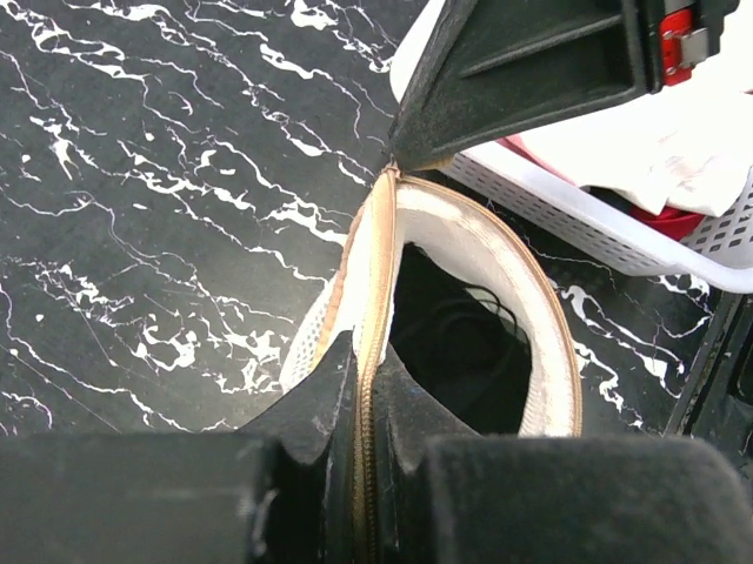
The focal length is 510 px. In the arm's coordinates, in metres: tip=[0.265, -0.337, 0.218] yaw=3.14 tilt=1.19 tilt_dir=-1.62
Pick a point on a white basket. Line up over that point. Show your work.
White basket: at (739, 249)
Going straight down, the gripper lands at: (365, 350)
Error right in the image: about 0.248 m
Error up in the image: about 0.093 m
Image right, in the arm's axes = (cos(yaw), sin(yaw)) = (cos(3.14), sin(3.14)) = (-1.000, 0.002)
Image up, in the arm's axes = (-sin(yaw), cos(yaw)) = (-0.002, -1.000)
Move = error right * image right + error up * image up = 0.248 * (-1.000, 0.002) + 0.093 * (-0.002, -1.000) = (-0.248, -0.093) m
New position = tip + move = (0.265, -0.337) + (-0.248, -0.093) = (0.017, -0.430) m
Length of the move = sqrt((-0.248)^2 + (-0.093)^2) = 0.265 m
Lined up before moving (within 0.02 m)? 0.265 >= 0.02, so no
